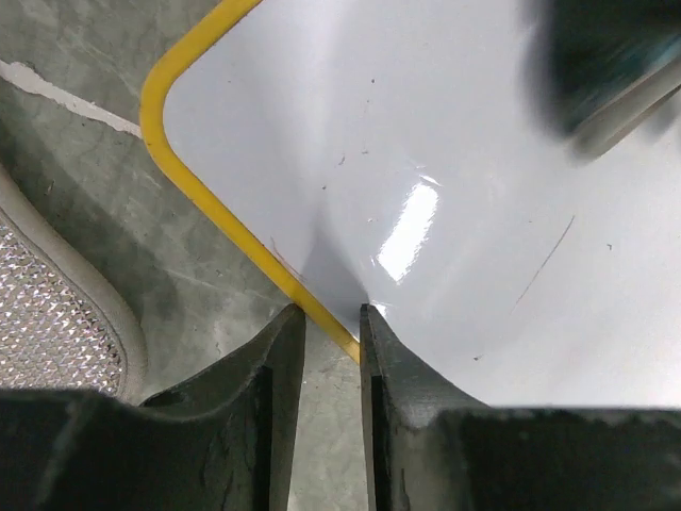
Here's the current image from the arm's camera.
Who's farther from the camera here, the point at (446, 157) or the point at (484, 299)?
The point at (484, 299).

Has the point at (309, 432) got more than 9 centimeters of space between it and the camera?
Yes.

am i right that the point at (503, 303) is further from camera than the point at (381, 93)
Yes.

the point at (53, 89) further from lens than the point at (169, 310)
No.

